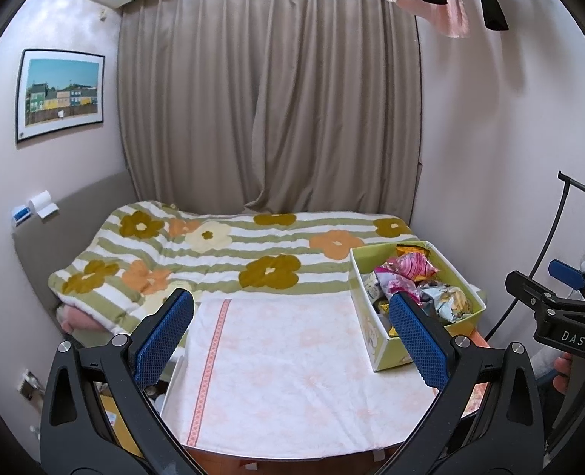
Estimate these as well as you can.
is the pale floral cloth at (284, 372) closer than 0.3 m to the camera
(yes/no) No
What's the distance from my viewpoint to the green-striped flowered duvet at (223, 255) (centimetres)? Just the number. 113.8
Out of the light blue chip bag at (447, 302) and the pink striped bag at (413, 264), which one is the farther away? pink striped bag
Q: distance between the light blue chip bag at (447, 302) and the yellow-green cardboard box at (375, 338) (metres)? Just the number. 0.167
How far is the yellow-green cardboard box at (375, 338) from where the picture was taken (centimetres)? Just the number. 40.6
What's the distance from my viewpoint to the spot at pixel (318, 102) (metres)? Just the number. 1.342
